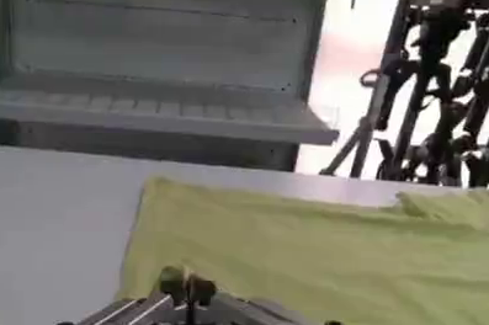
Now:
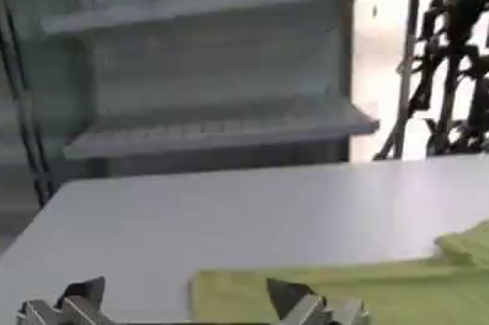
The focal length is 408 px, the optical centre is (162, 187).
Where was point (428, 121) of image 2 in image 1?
[381, 142]
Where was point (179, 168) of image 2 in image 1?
[103, 149]
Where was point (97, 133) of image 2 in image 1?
[5, 90]
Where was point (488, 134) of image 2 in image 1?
[440, 167]
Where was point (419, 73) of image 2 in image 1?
[383, 87]
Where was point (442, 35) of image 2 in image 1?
[415, 48]
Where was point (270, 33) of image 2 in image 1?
[231, 10]
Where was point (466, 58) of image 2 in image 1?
[435, 78]
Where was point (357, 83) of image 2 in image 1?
[317, 85]
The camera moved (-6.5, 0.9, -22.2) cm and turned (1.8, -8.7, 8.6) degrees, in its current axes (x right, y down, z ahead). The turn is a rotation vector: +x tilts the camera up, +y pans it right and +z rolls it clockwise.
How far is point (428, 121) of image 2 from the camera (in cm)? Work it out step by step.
Same point in image 1: (381, 142)
Lens distortion: small
With the camera's turn undone = (381, 142) rotated by (-1.8, 8.7, -8.6) degrees = (458, 111)
Shift in x = 458 - 428 = 30 px
Pixels from centre = 458 - 162 = 296 px
Depth = (focal length * move right - pixels from centre * move ahead) / shift = (408 * (-6.5) - 296 * (-22.2)) / 30 = (-2652 - (-6571.2)) / 30 = 3919.2 / 30 = 130.6 cm
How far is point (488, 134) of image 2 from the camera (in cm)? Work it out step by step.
Same point in image 1: (440, 167)
Lens distortion: small
With the camera's turn undone = (440, 167) rotated by (-1.8, 8.7, -8.6) degrees = (535, 127)
Shift in x = 535 - 488 = 47 px
Pixels from centre = 535 - 162 = 373 px
Depth = (focal length * move right - pixels from centre * move ahead) / shift = (408 * (-6.5) - 373 * (-22.2)) / 47 = (-2652 - (-8280.6)) / 47 = 5628.6 / 47 = 119.8 cm
